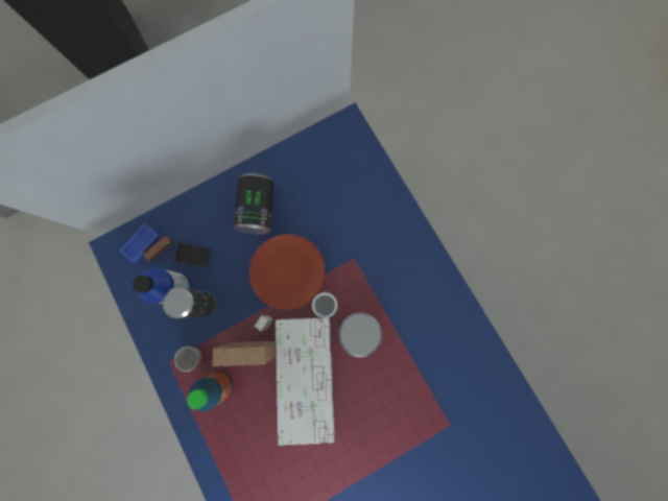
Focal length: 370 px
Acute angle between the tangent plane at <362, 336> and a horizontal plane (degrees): 0
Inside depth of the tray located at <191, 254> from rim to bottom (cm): 0.8
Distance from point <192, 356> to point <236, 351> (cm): 17.0
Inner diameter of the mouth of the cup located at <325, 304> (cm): 4.0
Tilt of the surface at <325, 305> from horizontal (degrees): 0
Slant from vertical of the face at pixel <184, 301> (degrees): 88
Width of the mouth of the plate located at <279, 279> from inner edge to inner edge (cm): 15.3
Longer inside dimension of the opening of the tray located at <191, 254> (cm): 6.1
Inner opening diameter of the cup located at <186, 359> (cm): 4.3
